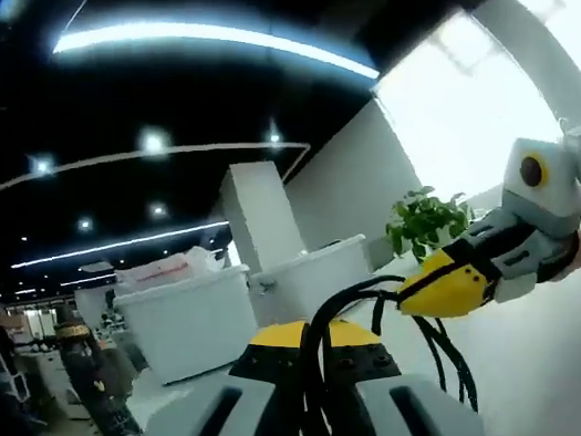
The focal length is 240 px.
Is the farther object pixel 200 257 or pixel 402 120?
pixel 402 120

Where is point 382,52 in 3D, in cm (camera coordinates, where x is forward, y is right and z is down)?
(216.6, 107.4, -203.5)

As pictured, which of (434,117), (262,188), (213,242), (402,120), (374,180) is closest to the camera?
(434,117)

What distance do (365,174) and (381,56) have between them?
1.636 m

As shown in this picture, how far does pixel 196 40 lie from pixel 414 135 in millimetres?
2554

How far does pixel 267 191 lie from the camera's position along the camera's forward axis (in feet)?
10.750

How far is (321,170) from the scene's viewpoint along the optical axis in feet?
12.587

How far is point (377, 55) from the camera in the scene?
7.281 ft

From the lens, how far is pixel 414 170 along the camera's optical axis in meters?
2.409

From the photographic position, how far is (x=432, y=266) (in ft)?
0.435

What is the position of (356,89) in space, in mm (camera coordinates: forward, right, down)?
(2800, 891, -1800)

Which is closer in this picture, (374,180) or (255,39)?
(255,39)

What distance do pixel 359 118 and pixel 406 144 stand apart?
0.848m

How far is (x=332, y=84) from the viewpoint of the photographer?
2627 mm

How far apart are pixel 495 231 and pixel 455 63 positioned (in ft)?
9.010

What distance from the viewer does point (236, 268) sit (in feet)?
2.151

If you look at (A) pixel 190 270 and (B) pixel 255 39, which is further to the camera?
(B) pixel 255 39

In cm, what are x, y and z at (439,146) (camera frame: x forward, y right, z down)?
(209.1, 162.7, -78.1)

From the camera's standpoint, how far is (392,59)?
2.242m

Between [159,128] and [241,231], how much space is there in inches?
68.79

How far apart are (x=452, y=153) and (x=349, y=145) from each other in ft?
5.122

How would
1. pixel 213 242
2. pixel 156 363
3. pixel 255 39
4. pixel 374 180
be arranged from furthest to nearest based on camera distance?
pixel 213 242, pixel 374 180, pixel 255 39, pixel 156 363

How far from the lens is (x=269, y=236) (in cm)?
303.4
